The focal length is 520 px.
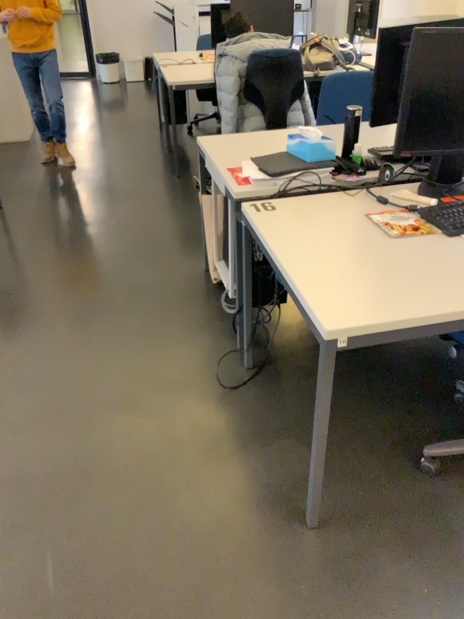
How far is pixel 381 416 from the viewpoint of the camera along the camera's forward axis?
1.93 metres

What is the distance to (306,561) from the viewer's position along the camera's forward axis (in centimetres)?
146

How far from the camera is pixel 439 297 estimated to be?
127cm

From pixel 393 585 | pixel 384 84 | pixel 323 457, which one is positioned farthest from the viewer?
pixel 384 84

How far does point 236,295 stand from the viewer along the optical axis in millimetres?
2135

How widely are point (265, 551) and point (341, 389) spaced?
30.4 inches

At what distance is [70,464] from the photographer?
1.77 metres

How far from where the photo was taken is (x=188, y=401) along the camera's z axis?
203 cm

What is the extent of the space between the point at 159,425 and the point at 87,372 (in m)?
0.47

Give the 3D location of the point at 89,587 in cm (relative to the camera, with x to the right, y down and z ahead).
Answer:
(-39, 78, 141)

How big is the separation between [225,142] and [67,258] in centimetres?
124

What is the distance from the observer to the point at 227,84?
374cm

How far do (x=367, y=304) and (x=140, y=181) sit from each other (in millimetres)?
3318

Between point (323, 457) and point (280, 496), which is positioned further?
point (323, 457)

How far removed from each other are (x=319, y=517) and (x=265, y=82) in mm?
2978

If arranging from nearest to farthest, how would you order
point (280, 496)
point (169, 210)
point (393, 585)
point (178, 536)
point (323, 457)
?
point (393, 585), point (178, 536), point (280, 496), point (323, 457), point (169, 210)

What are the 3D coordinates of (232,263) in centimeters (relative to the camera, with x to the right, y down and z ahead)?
(0, -16, 210)

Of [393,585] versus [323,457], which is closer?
[393,585]

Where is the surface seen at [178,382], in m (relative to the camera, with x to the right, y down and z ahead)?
(-0.21, 0.33, 2.13)

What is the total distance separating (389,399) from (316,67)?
3.04 m

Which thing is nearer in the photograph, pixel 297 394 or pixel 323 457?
pixel 323 457

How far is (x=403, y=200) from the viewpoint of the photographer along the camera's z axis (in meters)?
1.79

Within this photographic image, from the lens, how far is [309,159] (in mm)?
1963
